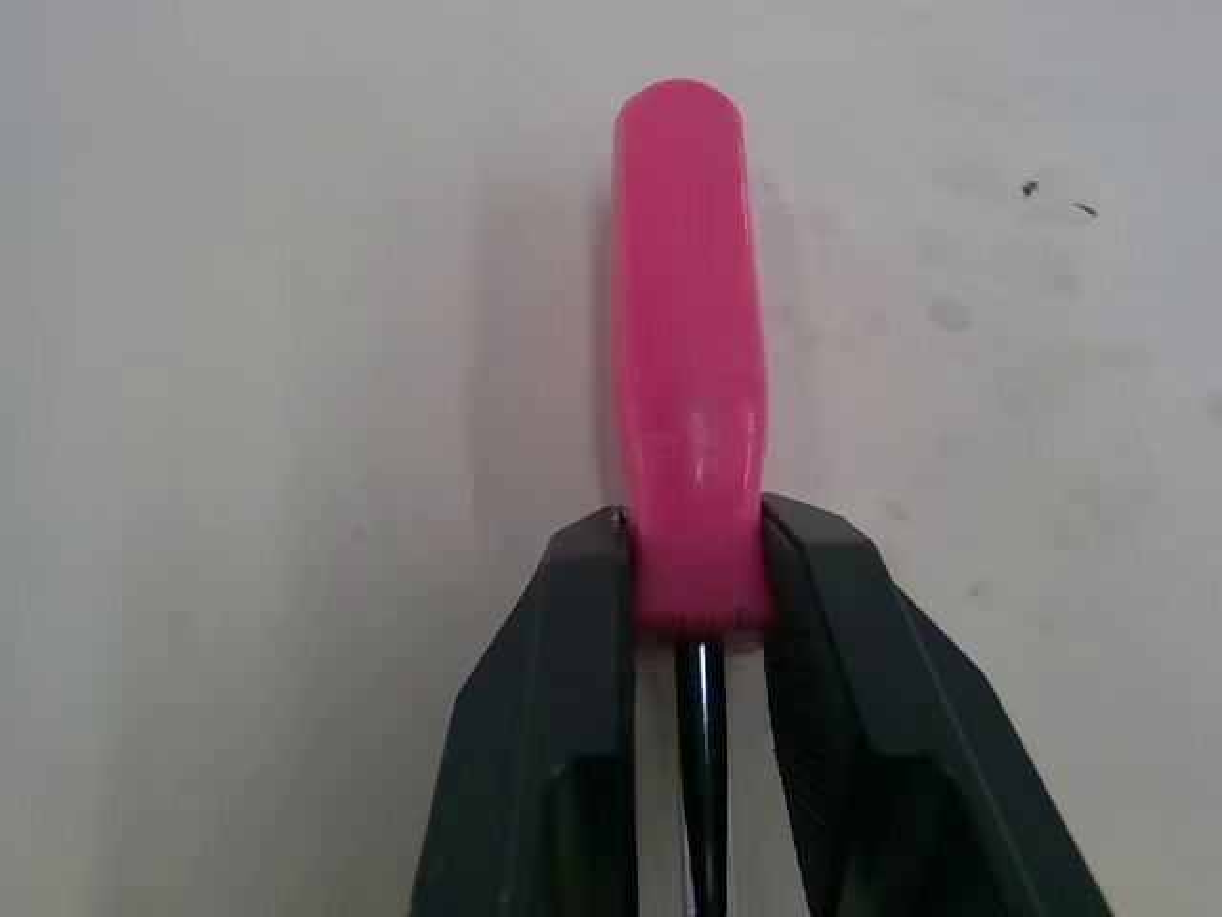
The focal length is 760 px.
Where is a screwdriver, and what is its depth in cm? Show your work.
Position in the image: (684, 365)
Endpoints: (629, 500), (759, 497)
Size in the image = sqrt((759 - 629)**2 + (500 - 497)**2) = 130 px
Real size ~ 1.5 cm
Distance from the camera = focal length * real size / size in the image = 760 * 1.5 / 130 = 8.8 cm
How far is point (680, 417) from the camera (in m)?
0.09
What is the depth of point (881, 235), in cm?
14.9
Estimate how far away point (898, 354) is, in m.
0.13
